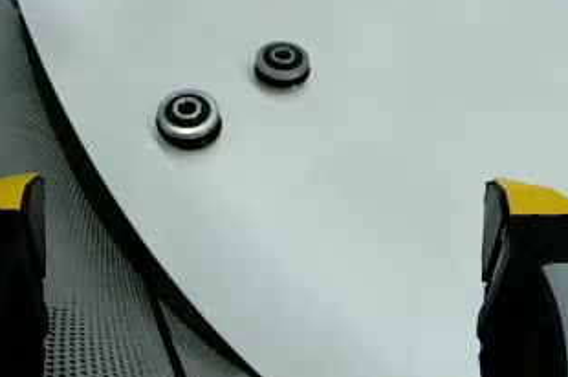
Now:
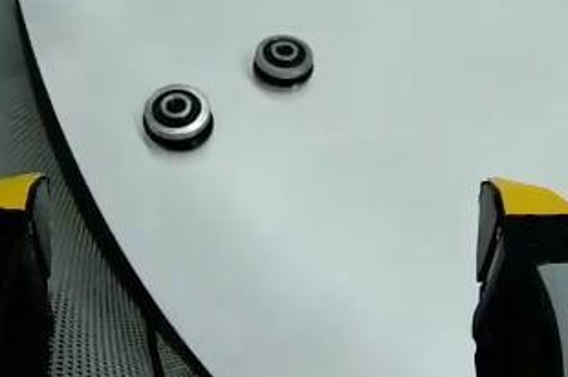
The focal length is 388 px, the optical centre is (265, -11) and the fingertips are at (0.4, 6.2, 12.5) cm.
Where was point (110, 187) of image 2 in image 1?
[128, 186]
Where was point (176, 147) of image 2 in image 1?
[188, 146]
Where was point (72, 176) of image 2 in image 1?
[87, 178]
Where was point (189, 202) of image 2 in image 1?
[202, 199]
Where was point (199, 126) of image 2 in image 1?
[209, 126]
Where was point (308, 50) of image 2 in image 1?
[305, 54]
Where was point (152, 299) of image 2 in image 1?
[181, 292]
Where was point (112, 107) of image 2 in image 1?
[125, 111]
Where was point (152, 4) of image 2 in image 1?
[155, 16]
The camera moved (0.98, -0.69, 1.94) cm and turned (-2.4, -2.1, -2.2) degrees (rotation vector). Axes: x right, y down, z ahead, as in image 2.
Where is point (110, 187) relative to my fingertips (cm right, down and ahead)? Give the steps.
Same point in image 1: (128, 186)
Lens distortion: too large to triangulate
Estimated depth ≈ 19.2 cm
Right of the camera ≈ -9.0 cm
Down from the camera ≈ 11.5 cm
From the fingertips = (right, down, depth) - fingertips = (-9.0, 11.5, 19.2) - (0.4, 6.2, 12.5) = (-9.4, 5.3, 6.7) cm
Is that point where the fingertips would close? no
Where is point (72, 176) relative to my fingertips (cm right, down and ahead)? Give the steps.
Same point in image 1: (87, 178)
Lens distortion: too large to triangulate
Estimated depth ≈ 20.2 cm
Right of the camera ≈ -12.2 cm
Down from the camera ≈ 11.8 cm
From the fingertips = (right, down, depth) - fingertips = (-12.2, 11.8, 20.2) - (0.4, 6.2, 12.5) = (-12.6, 5.6, 7.7) cm
Is that point where the fingertips would close? no
